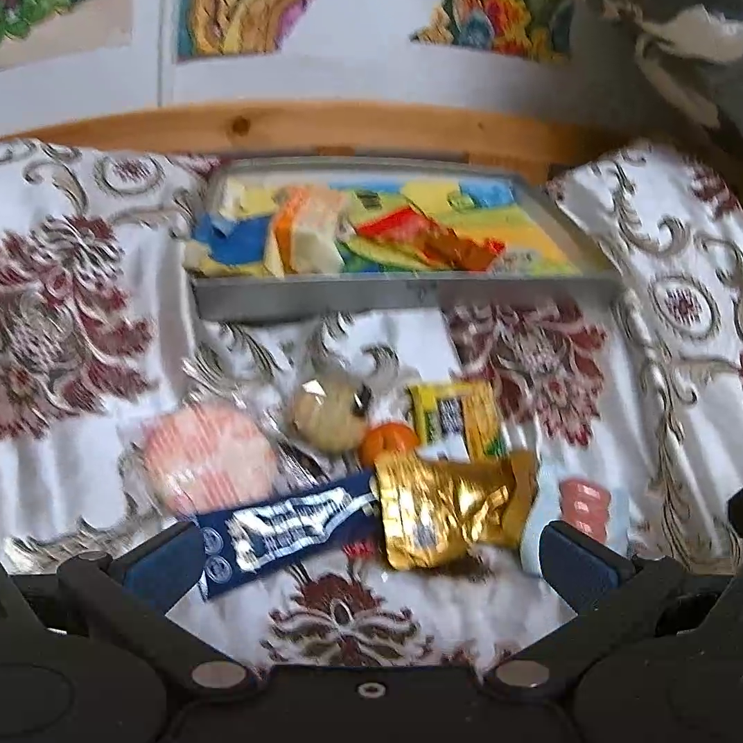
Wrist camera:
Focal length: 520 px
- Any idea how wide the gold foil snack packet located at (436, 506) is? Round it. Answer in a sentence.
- The real-world width of the gold foil snack packet located at (436, 506) is close to 5 cm.
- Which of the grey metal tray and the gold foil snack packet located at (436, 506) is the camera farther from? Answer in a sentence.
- Comparing how far the grey metal tray and the gold foil snack packet located at (436, 506) are from the camera, the farther is the grey metal tray.
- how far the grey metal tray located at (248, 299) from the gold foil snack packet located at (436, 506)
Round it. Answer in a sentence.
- Taking depth into account, the grey metal tray located at (248, 299) and the gold foil snack packet located at (436, 506) are 20 cm apart.
